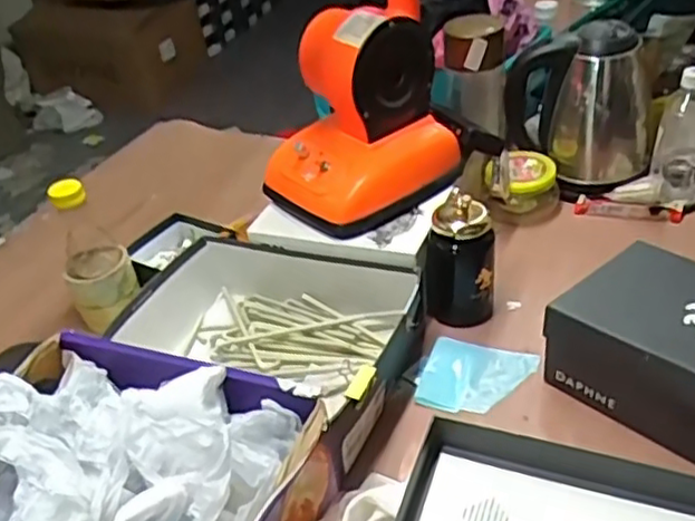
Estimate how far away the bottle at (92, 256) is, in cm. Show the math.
Edges: (62, 178), (112, 323)
Physical size ≈ 19.3 cm
Size in pixels = √((112 − 62)² + (323 − 178)²) = 153 px
Focal length ≈ 740 px
Depth = focal length × physical size / size in pixels = 740 × 19.3 / 153 = 93.3 cm
